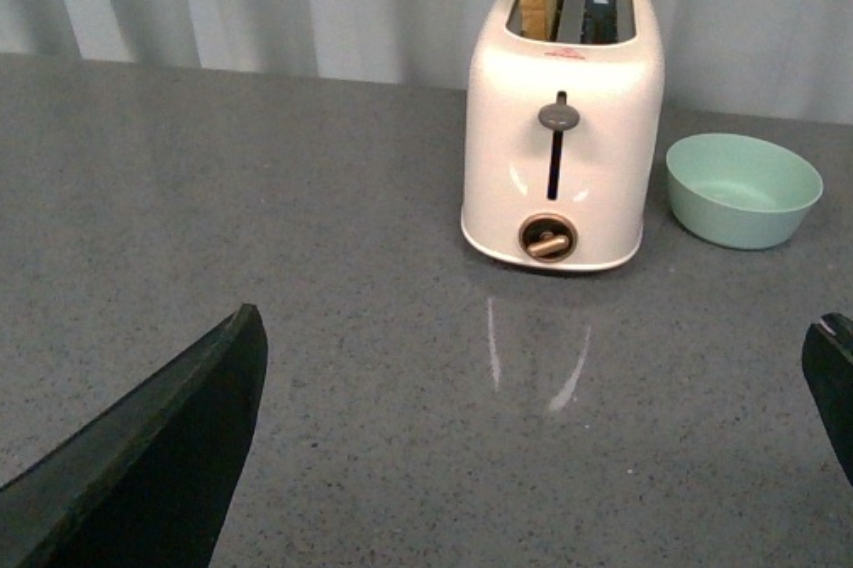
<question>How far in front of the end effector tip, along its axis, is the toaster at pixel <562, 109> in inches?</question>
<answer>11.3 in.</answer>
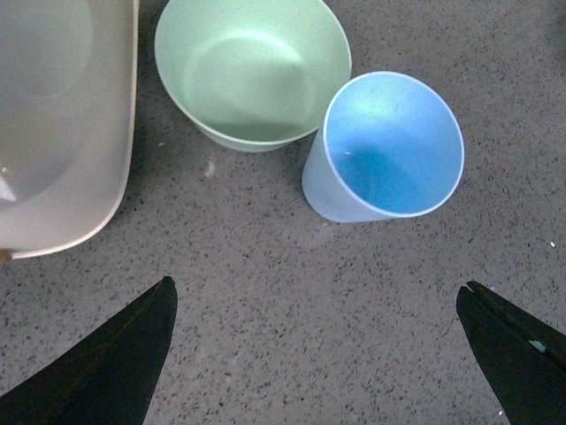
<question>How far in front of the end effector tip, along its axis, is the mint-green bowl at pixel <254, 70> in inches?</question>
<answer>7.8 in.</answer>
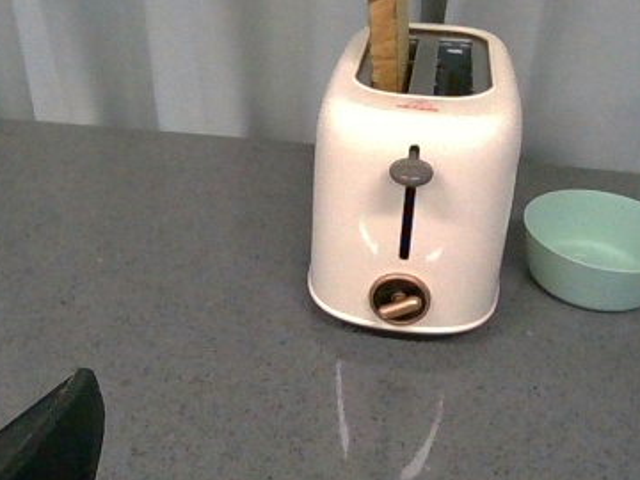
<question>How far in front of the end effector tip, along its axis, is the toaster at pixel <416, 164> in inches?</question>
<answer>11.2 in.</answer>
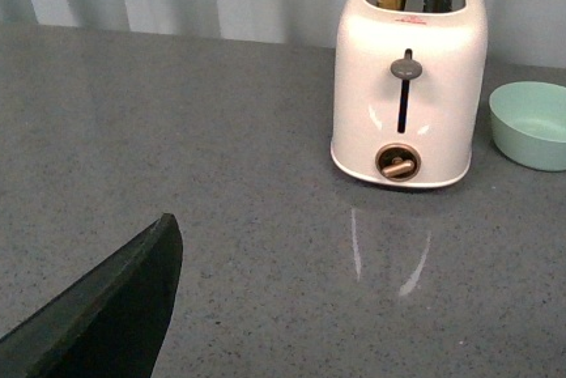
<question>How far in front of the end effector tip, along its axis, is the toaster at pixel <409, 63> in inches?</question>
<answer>11.3 in.</answer>
